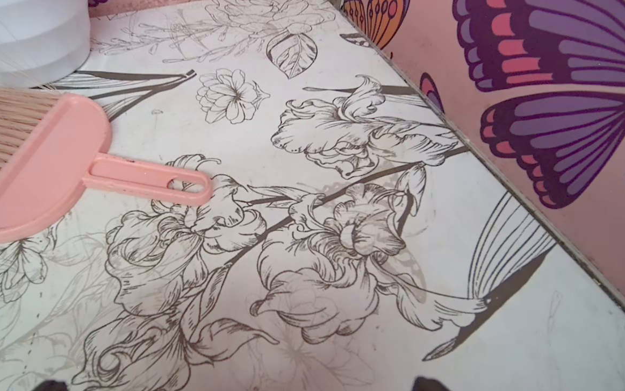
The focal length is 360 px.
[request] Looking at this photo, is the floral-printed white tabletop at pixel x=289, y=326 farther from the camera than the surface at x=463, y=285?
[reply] no
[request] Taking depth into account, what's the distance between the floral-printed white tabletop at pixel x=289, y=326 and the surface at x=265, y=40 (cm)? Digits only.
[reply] 24.3
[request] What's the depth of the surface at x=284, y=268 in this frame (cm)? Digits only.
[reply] 19.7
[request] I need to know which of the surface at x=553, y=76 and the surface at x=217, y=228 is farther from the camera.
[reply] surface at x=553, y=76
